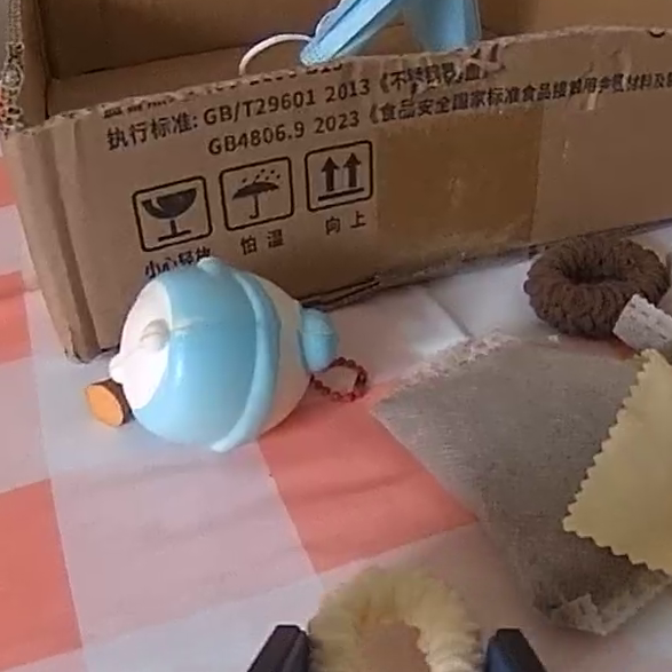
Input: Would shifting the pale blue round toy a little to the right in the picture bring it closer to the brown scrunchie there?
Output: yes
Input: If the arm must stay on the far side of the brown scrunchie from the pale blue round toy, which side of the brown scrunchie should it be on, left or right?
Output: right
